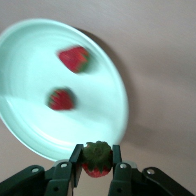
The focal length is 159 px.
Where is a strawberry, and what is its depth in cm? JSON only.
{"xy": [96, 159], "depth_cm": 14.3}
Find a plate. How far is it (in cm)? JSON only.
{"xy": [24, 122], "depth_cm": 25.3}
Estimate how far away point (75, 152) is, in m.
0.143
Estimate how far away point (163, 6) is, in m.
0.158
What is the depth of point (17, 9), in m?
0.200
